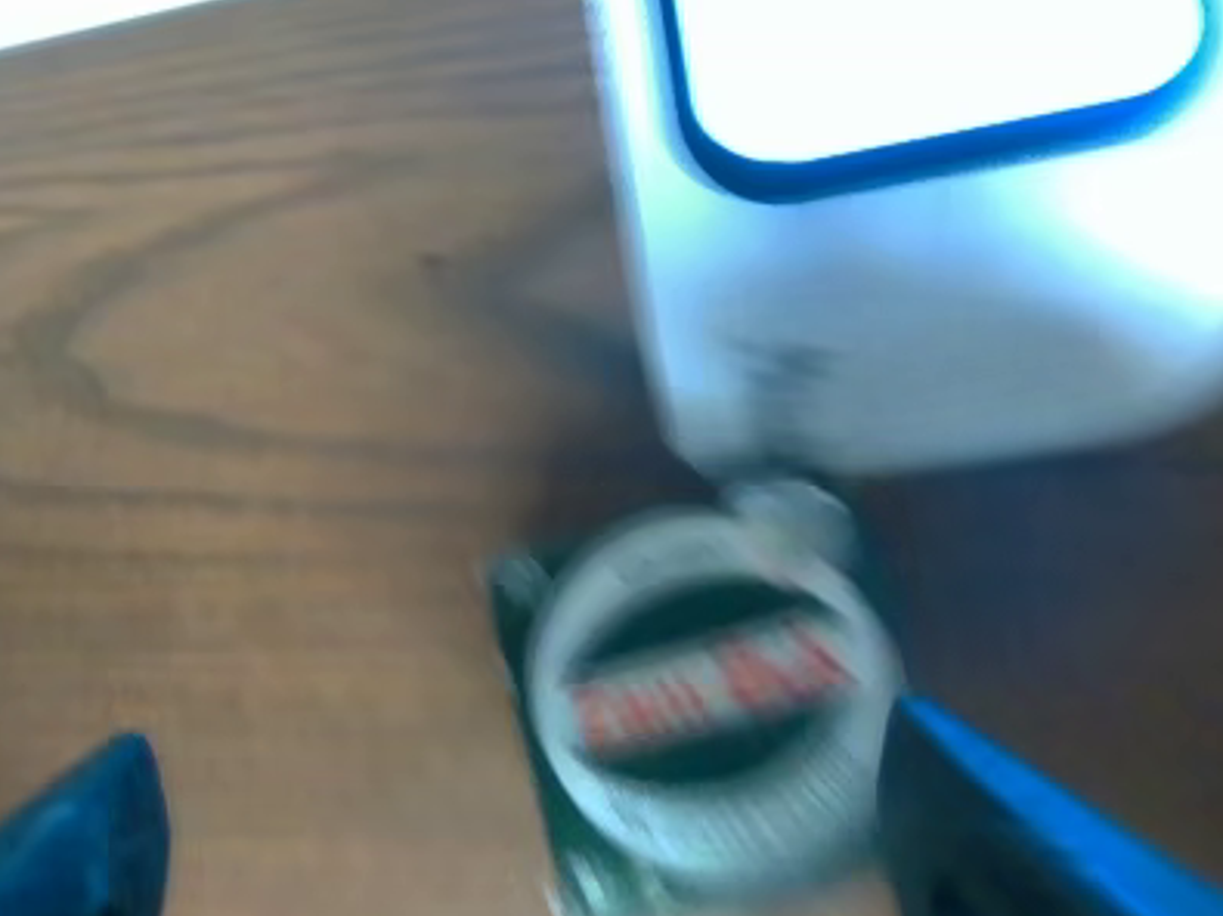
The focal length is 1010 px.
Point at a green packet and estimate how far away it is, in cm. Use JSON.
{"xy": [701, 660], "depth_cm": 16.4}
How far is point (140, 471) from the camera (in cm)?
23.5
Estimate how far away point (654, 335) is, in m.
0.158
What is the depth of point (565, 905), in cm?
15.7
